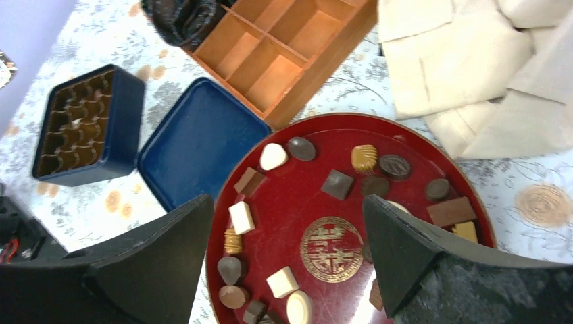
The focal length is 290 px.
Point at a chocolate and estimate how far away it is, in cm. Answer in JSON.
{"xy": [394, 165], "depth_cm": 30.3}
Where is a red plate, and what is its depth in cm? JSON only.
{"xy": [291, 206], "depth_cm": 35.1}
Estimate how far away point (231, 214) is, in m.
0.363
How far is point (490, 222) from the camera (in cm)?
24.9
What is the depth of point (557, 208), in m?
0.256
